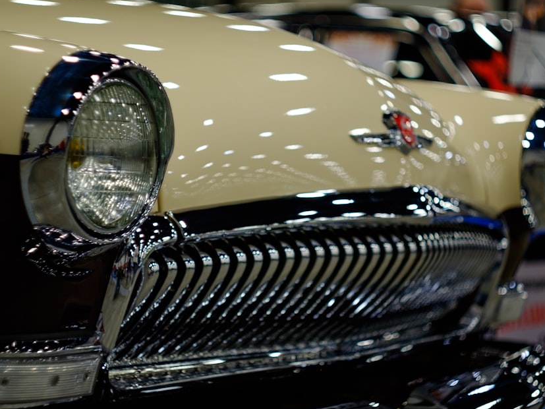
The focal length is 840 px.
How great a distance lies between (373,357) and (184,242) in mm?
557

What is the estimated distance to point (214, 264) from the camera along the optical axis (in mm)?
1248

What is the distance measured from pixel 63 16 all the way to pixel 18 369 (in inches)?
27.1

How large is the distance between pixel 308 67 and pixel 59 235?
71 centimetres

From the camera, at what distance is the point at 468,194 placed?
177 centimetres

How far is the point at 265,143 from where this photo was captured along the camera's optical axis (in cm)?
135

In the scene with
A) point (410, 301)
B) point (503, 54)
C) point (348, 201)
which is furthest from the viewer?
point (503, 54)

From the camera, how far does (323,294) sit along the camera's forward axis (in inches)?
58.1

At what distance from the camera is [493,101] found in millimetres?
2058

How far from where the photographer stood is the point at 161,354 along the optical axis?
1.29 metres

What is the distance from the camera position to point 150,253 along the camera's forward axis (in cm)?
114

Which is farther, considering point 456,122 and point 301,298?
point 456,122

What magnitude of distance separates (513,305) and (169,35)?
1075mm

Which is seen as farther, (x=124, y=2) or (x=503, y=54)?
(x=503, y=54)

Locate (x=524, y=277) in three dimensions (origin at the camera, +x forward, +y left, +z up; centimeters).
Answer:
(295, -89, -26)

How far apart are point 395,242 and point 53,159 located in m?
0.77

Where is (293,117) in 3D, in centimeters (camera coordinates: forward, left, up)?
(143, -4, 15)

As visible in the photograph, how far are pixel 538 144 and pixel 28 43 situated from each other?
1.23 metres

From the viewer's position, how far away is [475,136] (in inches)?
77.2

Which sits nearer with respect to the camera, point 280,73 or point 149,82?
point 149,82

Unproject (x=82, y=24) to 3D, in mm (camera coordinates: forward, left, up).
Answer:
(1439, 325, 308)

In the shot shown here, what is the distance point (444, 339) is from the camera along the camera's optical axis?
5.86 ft

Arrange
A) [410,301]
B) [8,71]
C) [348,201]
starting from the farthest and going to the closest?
1. [410,301]
2. [348,201]
3. [8,71]
